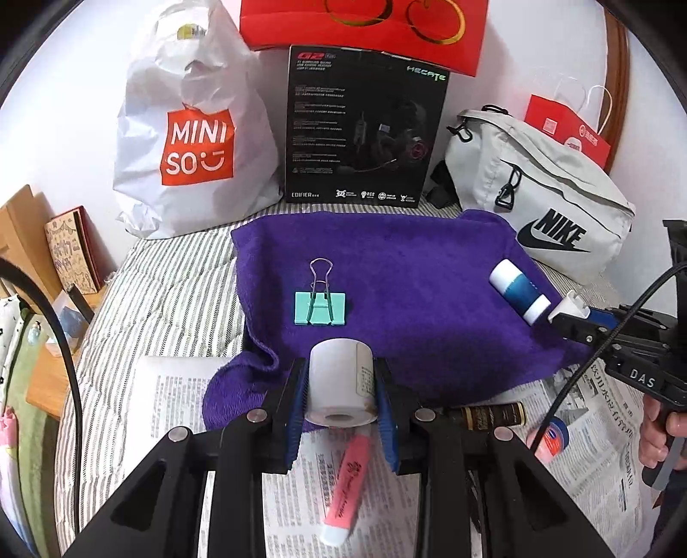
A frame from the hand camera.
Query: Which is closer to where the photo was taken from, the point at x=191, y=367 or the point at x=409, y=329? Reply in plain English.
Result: The closer one is the point at x=191, y=367.
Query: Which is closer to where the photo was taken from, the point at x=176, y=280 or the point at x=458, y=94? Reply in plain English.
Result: The closer one is the point at x=176, y=280.
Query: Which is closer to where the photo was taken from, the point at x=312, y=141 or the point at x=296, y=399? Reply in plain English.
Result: The closer one is the point at x=296, y=399.
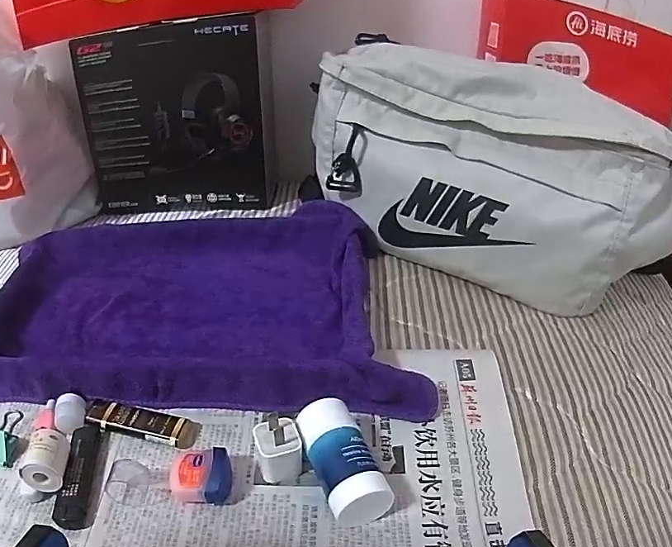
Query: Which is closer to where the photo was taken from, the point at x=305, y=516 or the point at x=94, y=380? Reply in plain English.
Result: The closer one is the point at x=305, y=516.
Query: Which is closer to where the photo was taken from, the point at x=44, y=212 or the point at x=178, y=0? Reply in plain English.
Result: The closer one is the point at x=178, y=0.
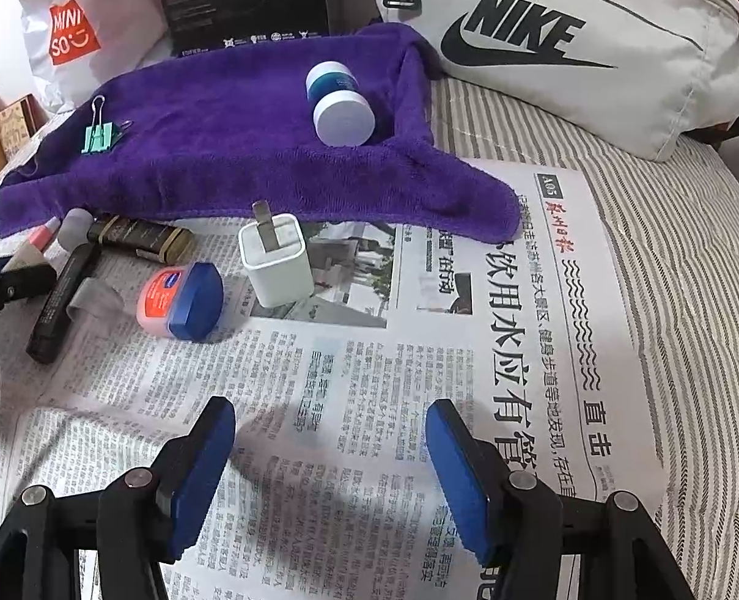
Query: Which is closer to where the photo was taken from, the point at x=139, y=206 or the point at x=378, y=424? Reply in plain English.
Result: The closer one is the point at x=378, y=424.
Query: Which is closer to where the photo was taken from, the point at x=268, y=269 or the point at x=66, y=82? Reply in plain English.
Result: The closer one is the point at x=268, y=269.
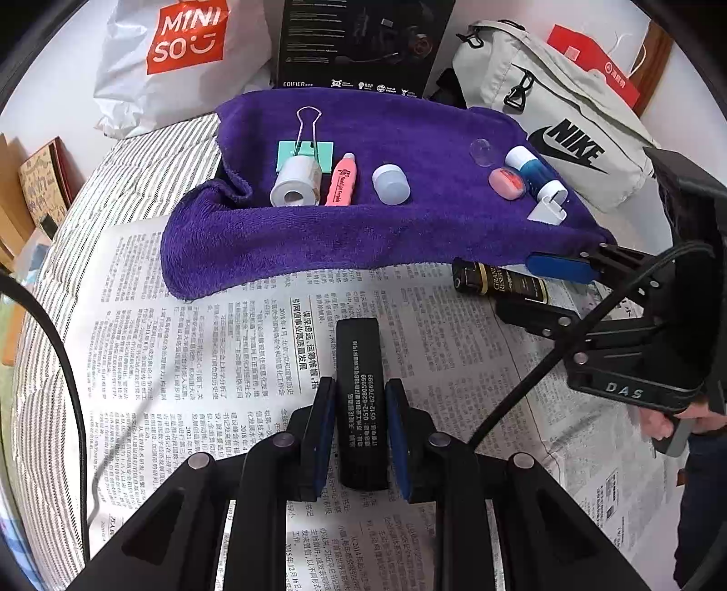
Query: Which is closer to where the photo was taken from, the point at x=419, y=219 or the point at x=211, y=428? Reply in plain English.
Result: The closer one is the point at x=211, y=428.
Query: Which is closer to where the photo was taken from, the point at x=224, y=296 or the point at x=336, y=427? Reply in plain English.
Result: The closer one is the point at x=336, y=427.
